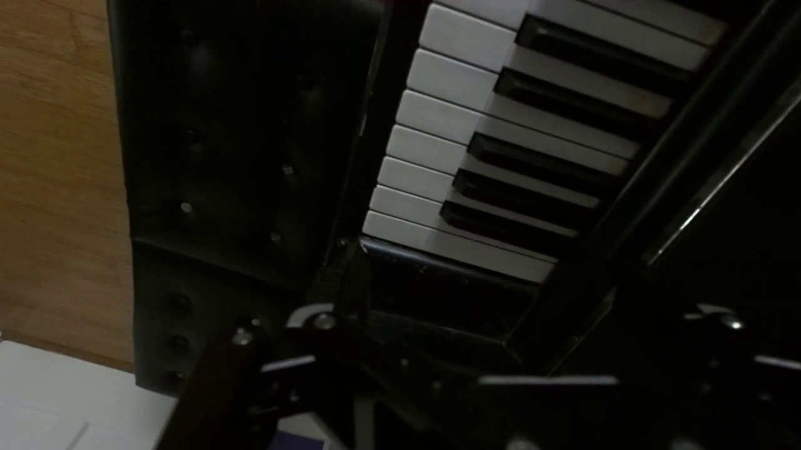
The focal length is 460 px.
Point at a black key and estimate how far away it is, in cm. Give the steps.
Position in the image: (549, 38)
Edges: (520, 28), (687, 87)
Size in pixels = √((687 − 520)² + (87 − 28)²) = 177 px
Actual size ≈ 9.6 cm
Distance from the camera = focal length × actual size ÷ size in pixels = 460 × 9.6 ÷ 177 = 24.9 cm
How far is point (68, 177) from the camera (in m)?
1.317
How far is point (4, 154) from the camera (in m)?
1.292
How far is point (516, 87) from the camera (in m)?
0.249
